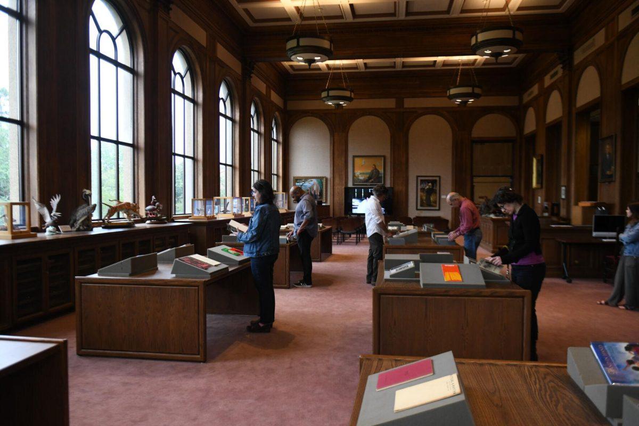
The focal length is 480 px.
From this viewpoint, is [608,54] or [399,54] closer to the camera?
[608,54]

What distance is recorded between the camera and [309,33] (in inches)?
376

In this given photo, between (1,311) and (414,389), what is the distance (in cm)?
476

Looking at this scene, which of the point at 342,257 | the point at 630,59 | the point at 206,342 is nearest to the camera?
the point at 206,342

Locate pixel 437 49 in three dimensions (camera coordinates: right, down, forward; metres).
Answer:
(3.08, -4.25, 12.48)

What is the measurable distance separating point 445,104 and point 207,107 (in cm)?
1006

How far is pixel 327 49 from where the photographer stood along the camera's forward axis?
9.55 m

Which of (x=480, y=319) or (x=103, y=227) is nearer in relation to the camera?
(x=480, y=319)

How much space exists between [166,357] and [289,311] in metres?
2.15

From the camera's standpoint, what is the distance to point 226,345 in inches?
184

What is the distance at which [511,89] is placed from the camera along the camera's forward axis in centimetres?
1738

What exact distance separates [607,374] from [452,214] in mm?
17052

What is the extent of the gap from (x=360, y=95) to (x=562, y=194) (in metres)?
8.36

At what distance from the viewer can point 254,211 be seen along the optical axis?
192 inches

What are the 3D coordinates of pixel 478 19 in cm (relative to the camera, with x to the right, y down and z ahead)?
(402, -490, 1213)

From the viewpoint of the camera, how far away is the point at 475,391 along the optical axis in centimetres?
184

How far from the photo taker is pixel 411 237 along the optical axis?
6785mm

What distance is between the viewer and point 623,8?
9.50 meters

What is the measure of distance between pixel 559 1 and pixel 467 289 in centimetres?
1053

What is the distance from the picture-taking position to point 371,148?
1844cm

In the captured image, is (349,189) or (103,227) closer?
(103,227)

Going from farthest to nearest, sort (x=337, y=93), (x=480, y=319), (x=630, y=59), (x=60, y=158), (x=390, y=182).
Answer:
(x=390, y=182)
(x=337, y=93)
(x=630, y=59)
(x=60, y=158)
(x=480, y=319)

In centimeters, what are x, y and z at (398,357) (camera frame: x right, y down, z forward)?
(36, 66, 220)
